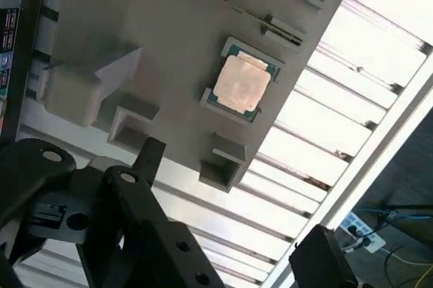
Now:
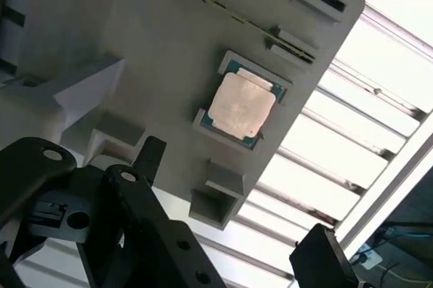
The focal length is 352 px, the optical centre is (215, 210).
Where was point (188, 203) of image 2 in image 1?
[197, 172]
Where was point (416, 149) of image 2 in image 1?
[395, 119]
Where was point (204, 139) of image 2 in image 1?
[210, 115]
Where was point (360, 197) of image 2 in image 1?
[348, 164]
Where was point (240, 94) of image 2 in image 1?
[240, 74]
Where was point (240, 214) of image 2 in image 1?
[242, 181]
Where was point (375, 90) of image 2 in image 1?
[358, 68]
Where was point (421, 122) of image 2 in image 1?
[398, 95]
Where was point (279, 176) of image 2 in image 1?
[276, 147]
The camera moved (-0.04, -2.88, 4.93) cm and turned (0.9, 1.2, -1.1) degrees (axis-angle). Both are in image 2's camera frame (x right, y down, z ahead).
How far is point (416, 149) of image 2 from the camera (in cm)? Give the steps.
Same point in image 1: (395, 119)
Lens distortion: small
Without the rotation = (395, 119) rotated by (-0.9, -1.2, 1.1) degrees = (387, 129)
Shift in x = 387 - 416 = -29 px
Pixels from centre = 387 - 215 = 172 px
Depth = (focal length * move right - pixels from centre * move ahead) / shift = (352 * (-0.04) - 172 * 4.93) / (-29) = (-14.08 - 847.96) / (-29) = -862.04 / (-29) = 29.7 cm
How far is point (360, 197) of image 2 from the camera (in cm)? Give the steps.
Same point in image 1: (348, 164)
Lens distortion: small
Without the rotation = (348, 164) rotated by (-0.9, -1.2, 1.1) degrees = (340, 172)
Shift in y = 172 - 197 = -25 px
Pixels from centre = 172 - 210 = -38 px
Depth = (focal length * move down - pixels from centre * move ahead) / shift = (352 * (-2.88) - (-38) * 4.93) / (-25) = (-1013.76 - (-187.34)) / (-25) = -826.42 / (-25) = 33.1 cm
